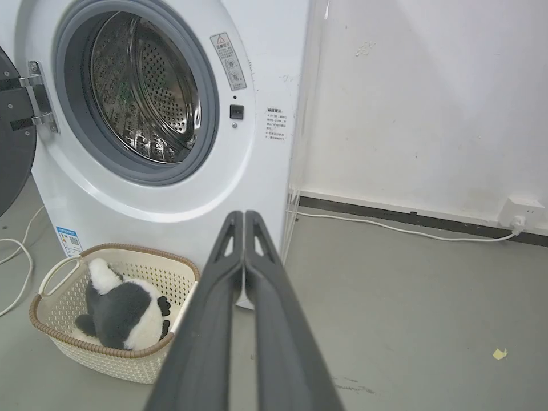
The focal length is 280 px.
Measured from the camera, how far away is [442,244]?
3.195 ft

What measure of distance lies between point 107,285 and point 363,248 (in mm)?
737

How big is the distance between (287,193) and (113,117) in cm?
45.4

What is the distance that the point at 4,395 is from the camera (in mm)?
455

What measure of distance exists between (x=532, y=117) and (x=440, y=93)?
0.820ft

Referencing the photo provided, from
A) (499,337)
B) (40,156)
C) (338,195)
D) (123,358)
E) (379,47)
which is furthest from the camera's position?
(338,195)

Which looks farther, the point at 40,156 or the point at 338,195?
the point at 338,195

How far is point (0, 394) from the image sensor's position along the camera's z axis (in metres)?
0.455

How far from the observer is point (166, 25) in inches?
15.19

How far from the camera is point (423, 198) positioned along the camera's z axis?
3.253 ft

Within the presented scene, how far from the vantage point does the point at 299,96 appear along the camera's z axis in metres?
0.397

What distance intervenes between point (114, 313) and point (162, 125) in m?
0.578

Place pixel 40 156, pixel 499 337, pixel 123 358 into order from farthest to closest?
pixel 499 337 > pixel 40 156 > pixel 123 358

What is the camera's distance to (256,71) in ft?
1.268

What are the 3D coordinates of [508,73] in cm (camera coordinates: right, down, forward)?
(61.1, -34.5, 77.9)

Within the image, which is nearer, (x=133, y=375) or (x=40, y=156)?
(x=133, y=375)

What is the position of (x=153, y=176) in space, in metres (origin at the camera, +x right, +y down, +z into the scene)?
(-0.239, -0.058, 0.535)

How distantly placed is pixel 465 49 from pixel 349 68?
0.946 feet

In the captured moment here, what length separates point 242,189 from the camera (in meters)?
0.488

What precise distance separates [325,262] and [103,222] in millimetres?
620

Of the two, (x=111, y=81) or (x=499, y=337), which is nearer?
(x=111, y=81)

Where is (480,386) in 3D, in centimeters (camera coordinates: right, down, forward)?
(41.0, 36.0, 59.2)

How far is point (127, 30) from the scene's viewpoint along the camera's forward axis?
1.876 ft
